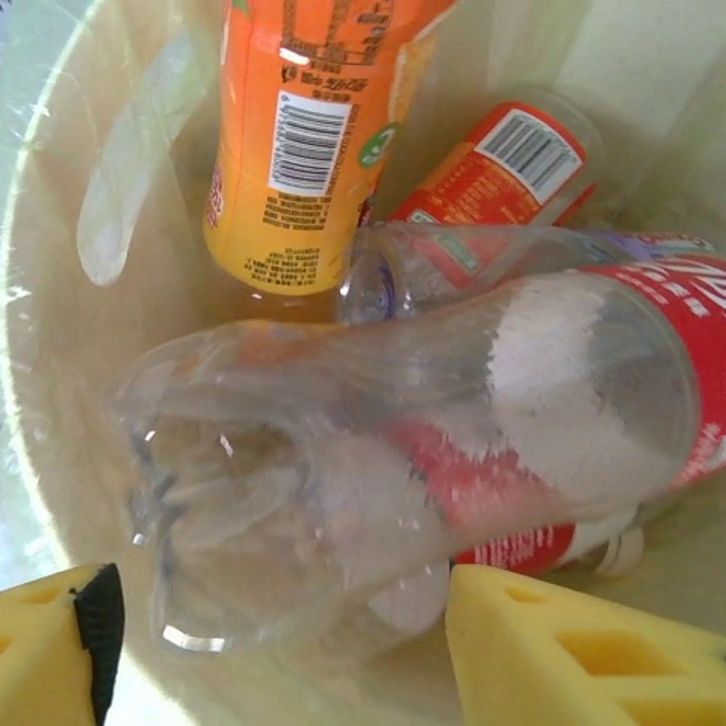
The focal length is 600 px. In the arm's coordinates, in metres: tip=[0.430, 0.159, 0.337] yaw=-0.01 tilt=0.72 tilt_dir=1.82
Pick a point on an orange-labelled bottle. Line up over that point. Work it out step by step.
Orange-labelled bottle: pixel (303, 136)
Going straight down, the gripper lands at: (384, 532)
Gap right in the picture ≈ -0.004 m
Gap up in the picture ≈ 0.115 m
Picture right, in the arm's axes = (cos(yaw), sin(yaw)) = (cos(-0.01), sin(-0.01)) = (1.000, -0.010)
Picture up, in the arm's axes = (-sin(yaw), cos(yaw)) = (0.010, 1.000)
Move = gap right · picture right + gap up · picture up = -0.004 · (1.000, -0.010) + 0.115 · (0.010, 1.000) = (-0.003, 0.115) m
Target = tip + move = (0.430, 0.159) + (-0.003, 0.115) = (0.427, 0.274) m
Distance to move = √((-0.003)² + 0.115²) = 0.115 m
Lined up before the move (within 0.02 m)? 0.115 ≥ 0.02, so no
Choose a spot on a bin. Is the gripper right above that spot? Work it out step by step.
Bin: pixel (46, 378)
Going straight down, the gripper lands at: (384, 532)
Gap right in the picture ≈ -0.067 m
Gap up in the picture ≈ 0.045 m
Picture right, in the arm's axes = (cos(yaw), sin(yaw)) = (cos(-0.01), sin(-0.01)) = (1.000, -0.010)
Picture up, in the arm's axes = (-sin(yaw), cos(yaw)) = (0.010, 1.000)
Move = gap right · picture right + gap up · picture up = -0.067 · (1.000, -0.010) + 0.045 · (0.010, 1.000) = (-0.067, 0.046) m
Target = tip + move = (0.430, 0.159) + (-0.067, 0.046) = (0.363, 0.205) m
Distance to move = √((-0.067)² + 0.046²) = 0.081 m
Lined up (within 0.02 m)? 0.081 ≥ 0.02, so no
